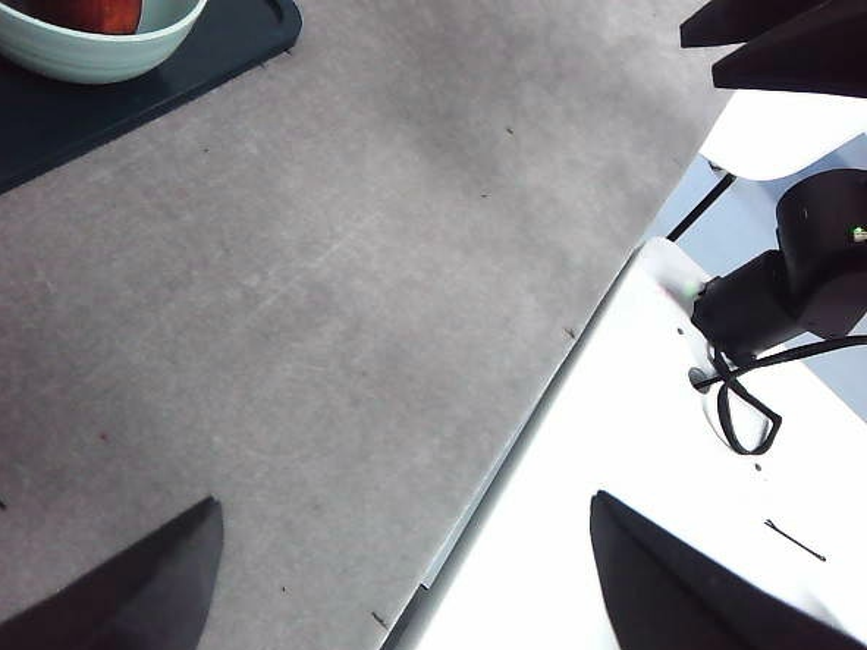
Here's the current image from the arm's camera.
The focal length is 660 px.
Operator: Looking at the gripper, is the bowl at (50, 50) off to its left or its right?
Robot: Left
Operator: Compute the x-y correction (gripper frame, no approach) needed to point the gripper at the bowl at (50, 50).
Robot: 15.0 cm to the left / 9.2 cm up
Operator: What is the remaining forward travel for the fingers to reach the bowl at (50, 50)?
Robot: Approximately 20.0 cm
